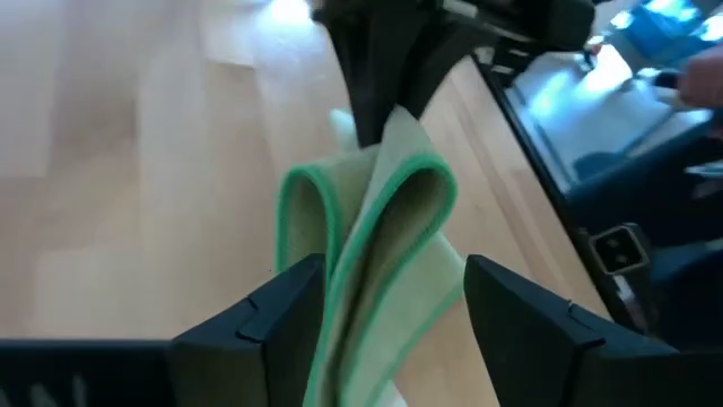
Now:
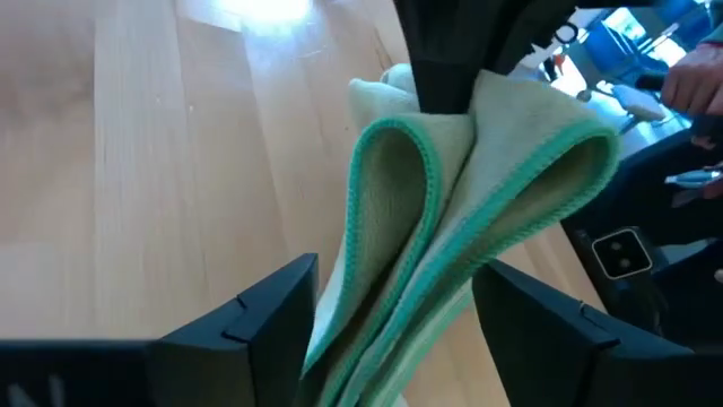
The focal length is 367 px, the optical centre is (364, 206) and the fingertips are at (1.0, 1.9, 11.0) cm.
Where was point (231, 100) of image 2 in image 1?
[247, 126]
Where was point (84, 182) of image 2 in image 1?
[131, 199]
